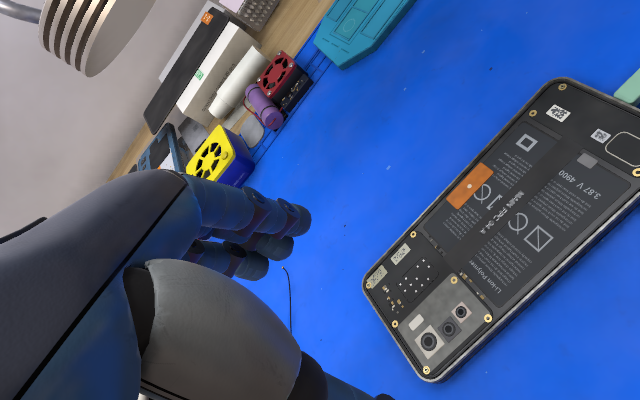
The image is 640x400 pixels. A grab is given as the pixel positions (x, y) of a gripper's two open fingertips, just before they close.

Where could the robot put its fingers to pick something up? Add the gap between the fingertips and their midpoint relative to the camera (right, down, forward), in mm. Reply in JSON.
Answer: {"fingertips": [[256, 122], [309, 57]], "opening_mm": 80, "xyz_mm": [-36, -104, 412]}

